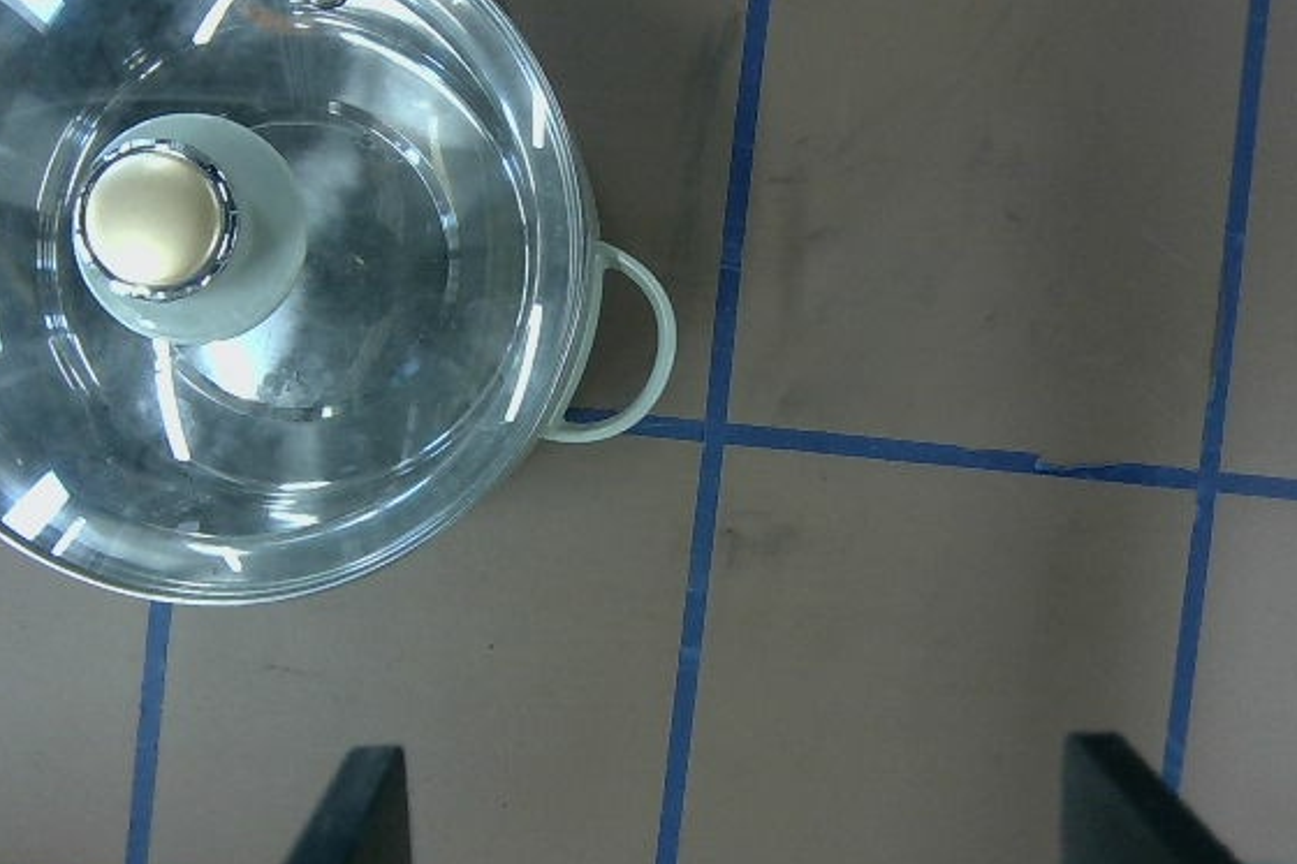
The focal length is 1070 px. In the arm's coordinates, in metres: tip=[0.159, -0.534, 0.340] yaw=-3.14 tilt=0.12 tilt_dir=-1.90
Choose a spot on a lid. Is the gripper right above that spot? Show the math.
Lid: pixel (367, 392)
Where the gripper would land: (647, 508)
Error right in the picture ≈ -0.111 m
Error up in the picture ≈ 0.056 m
Picture right, in the arm's axes = (cos(yaw), sin(yaw)) = (cos(-3.14), sin(-3.14)) = (-1.000, -0.002)
Picture up, in the arm's axes = (-sin(yaw), cos(yaw)) = (0.002, -1.000)
Move = error right × picture right + error up × picture up = -0.111 × (-1.000, -0.002) + 0.056 × (0.002, -1.000) = (0.111, -0.056) m
New position = tip + move = (0.159, -0.534) + (0.111, -0.056) = (0.270, -0.590) m
Distance to move = √(0.111² + (-0.056)²) = 0.124 m
Lined up (within 0.02 m)? 0.124 ≥ 0.02, so no
